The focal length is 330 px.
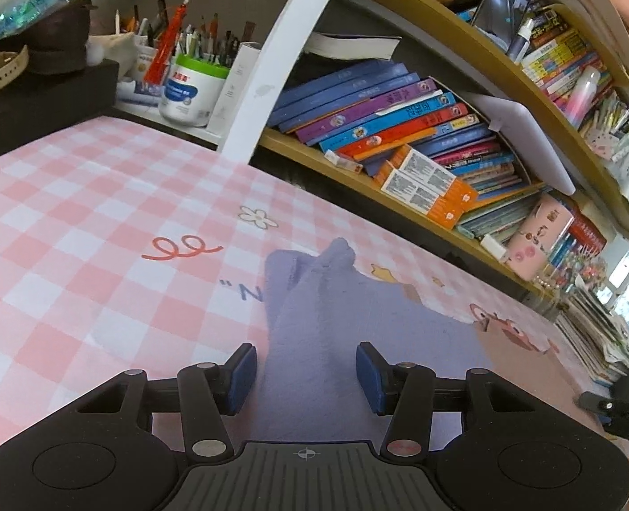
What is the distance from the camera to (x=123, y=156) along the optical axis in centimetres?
28.1

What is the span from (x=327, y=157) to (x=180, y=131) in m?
0.227

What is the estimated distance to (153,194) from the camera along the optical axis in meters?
0.253

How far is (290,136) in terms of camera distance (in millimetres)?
493

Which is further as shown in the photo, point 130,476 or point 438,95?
point 438,95

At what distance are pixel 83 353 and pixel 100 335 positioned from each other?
0.046 ft

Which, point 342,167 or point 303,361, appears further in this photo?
point 342,167

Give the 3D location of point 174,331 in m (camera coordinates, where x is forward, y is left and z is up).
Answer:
(0.156, 0.072, -0.038)

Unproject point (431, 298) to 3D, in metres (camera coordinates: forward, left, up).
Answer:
(0.350, -0.129, -0.047)

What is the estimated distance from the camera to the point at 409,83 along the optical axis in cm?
45.4

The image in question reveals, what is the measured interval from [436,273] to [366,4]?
1.428 feet

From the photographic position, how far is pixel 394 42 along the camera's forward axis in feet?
1.250

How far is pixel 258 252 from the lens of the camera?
10.16 inches

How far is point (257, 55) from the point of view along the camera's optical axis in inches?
15.95

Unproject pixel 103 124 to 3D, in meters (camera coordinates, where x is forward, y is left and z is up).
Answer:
(0.324, 0.256, 0.164)

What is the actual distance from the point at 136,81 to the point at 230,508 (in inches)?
23.04

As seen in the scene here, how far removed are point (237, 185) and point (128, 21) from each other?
464mm

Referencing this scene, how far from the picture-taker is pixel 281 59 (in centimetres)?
35.2

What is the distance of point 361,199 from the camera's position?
0.506 meters

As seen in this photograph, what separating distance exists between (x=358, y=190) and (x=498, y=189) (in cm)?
28.8

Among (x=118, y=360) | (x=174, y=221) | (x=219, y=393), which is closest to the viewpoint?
(x=219, y=393)

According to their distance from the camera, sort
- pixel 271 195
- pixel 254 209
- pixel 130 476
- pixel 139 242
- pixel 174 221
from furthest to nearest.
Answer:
1. pixel 271 195
2. pixel 254 209
3. pixel 174 221
4. pixel 139 242
5. pixel 130 476

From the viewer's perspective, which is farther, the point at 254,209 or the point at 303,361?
the point at 254,209
